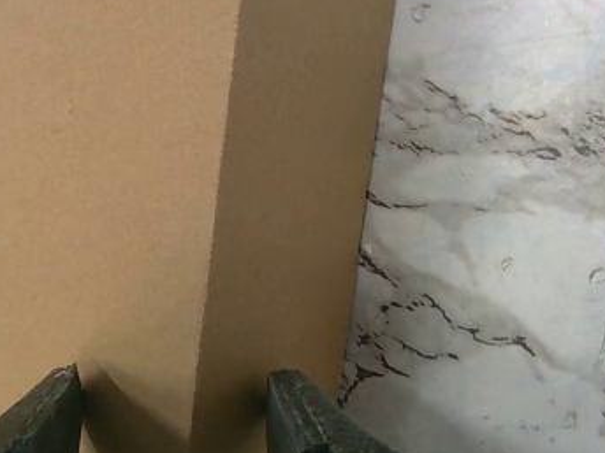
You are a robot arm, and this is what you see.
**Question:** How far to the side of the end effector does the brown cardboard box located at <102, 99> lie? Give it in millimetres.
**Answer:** The left/right gap between the gripper fingers and the brown cardboard box located at <102, 99> measures 15 mm left.

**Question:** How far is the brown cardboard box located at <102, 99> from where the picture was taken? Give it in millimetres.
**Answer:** The depth of the brown cardboard box located at <102, 99> is 146 mm.

